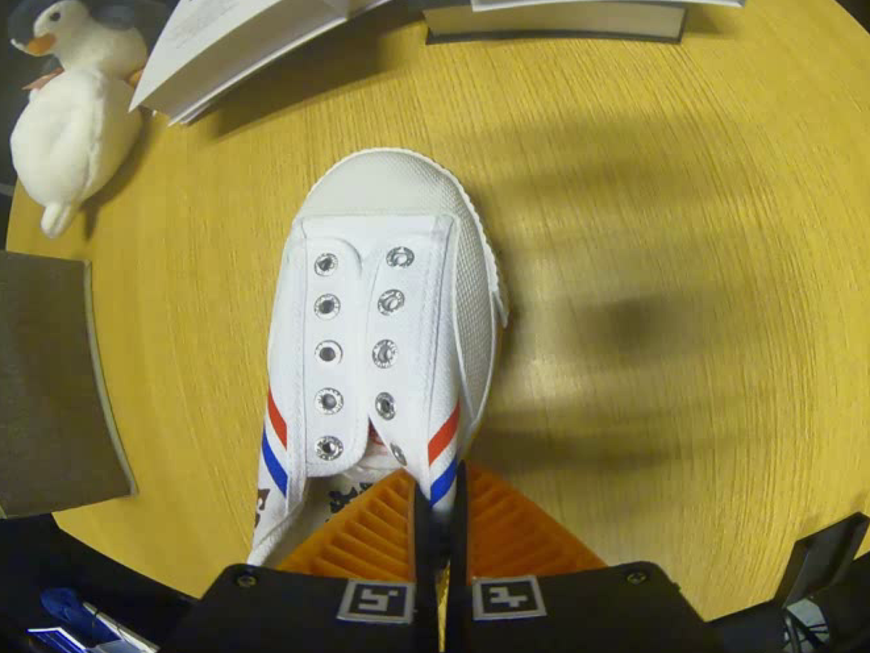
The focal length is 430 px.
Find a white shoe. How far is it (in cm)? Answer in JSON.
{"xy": [391, 302], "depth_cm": 13.2}
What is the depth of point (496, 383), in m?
0.211
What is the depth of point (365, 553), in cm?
8.5
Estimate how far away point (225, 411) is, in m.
0.270
